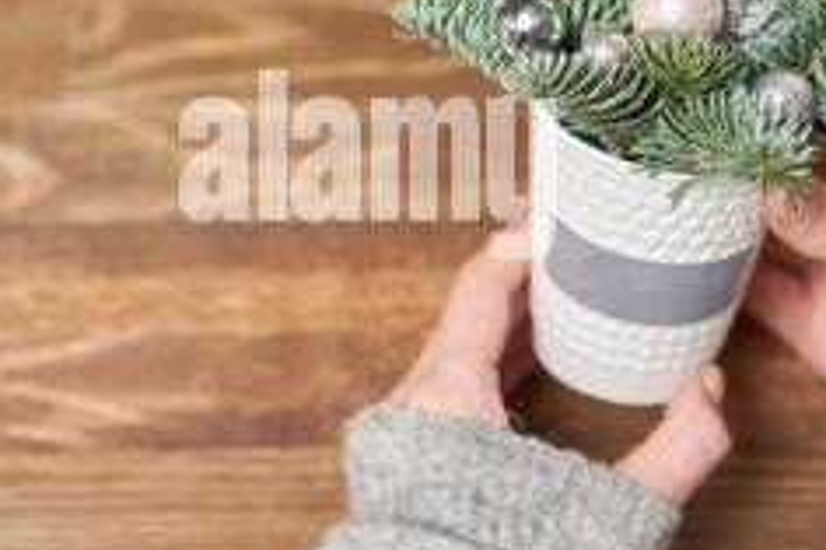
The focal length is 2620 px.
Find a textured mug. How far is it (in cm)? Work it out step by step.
Pixel: (631, 267)
Edge pixels: (544, 110), (666, 397)
Size in the image = sqrt((666 - 544)^2 + (397 - 110)^2) = 312 px
Real size: about 10.6 cm
Distance = focal length * real size / size in the image = 2620 * 10.6 / 312 = 89.0 cm
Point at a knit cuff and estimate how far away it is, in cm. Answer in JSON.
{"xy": [509, 499], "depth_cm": 90.7}
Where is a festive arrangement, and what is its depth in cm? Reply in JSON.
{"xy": [677, 75], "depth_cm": 78.5}
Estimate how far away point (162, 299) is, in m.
1.030
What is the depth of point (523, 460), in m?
0.914
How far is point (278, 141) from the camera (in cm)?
106.3
